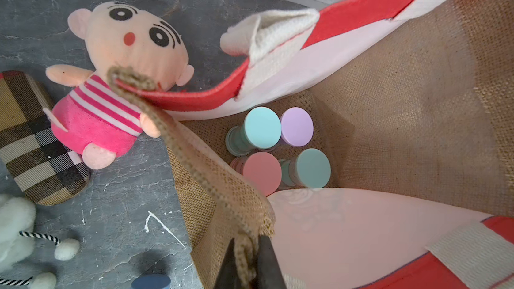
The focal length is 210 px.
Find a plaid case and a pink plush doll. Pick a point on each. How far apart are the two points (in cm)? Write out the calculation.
Plaid case: at (49, 171), depth ≈ 23.1 cm
Pink plush doll: at (98, 124), depth ≈ 22.3 cm
Gap in the image plane ≈ 7.9 cm
Depth gap = 23.1 - 22.3 = 0.8 cm
Distance = √(gap in the image plane² + depth gap²) = √(7.9² + 0.8²) = 7.9 cm
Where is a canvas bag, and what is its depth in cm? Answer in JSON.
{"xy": [427, 115], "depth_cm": 19.8}
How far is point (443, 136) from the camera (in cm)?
19.0
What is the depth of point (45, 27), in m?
0.286
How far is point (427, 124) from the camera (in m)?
0.200
